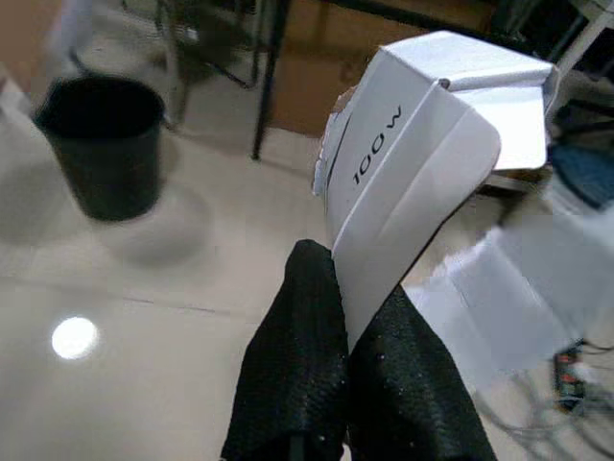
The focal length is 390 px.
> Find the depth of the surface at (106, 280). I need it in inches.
It's 32.7 inches away.
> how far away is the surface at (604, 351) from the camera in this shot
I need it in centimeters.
About 100.5 centimeters.
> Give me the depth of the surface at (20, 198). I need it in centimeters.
90.6 centimeters.
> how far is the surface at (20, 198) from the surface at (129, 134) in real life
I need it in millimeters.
Somewhere around 282 millimeters.
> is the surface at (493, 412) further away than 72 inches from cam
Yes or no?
No
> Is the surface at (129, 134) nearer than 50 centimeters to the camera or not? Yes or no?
No
